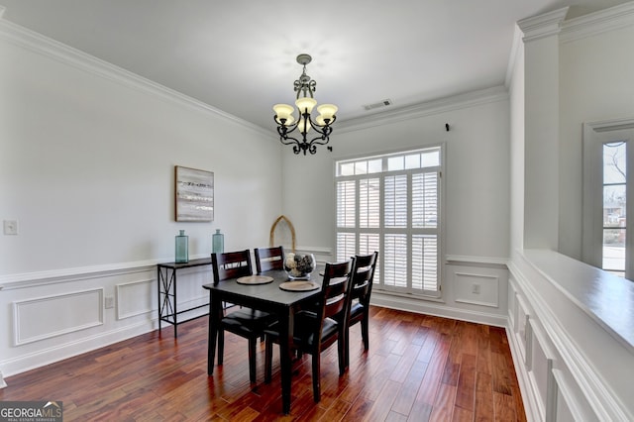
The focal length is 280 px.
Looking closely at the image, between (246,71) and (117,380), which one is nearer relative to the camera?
(117,380)

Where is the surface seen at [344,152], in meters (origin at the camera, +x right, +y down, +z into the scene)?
(0.43, -0.93, 4.47)

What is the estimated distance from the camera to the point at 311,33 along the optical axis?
2320mm

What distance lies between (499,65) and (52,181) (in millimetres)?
4386

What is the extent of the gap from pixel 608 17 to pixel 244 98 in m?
3.42

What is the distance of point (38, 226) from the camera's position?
2.43m

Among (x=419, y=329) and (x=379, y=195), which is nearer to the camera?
(x=419, y=329)

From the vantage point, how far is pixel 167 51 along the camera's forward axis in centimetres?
259

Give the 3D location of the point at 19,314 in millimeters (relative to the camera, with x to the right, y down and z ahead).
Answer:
(-2455, 854, 2330)

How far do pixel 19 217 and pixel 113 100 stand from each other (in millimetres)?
1378

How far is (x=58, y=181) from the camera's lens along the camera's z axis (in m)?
2.55

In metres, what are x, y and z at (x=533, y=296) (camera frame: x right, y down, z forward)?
(1.32, 0.52, 1.72)

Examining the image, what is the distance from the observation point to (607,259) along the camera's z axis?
6.86 ft

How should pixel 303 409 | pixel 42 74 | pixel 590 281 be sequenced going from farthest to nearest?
pixel 42 74 → pixel 303 409 → pixel 590 281

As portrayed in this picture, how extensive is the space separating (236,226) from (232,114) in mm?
1646

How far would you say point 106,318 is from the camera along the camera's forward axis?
2838 millimetres

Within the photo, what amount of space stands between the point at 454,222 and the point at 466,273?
648 millimetres

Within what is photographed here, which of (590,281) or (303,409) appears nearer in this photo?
(590,281)

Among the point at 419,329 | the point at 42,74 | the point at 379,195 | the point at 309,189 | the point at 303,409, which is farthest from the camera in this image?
the point at 309,189

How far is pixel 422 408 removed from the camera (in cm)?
191

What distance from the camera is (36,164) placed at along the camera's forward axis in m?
2.43

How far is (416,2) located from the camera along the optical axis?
78.7 inches

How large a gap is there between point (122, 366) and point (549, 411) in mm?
3000
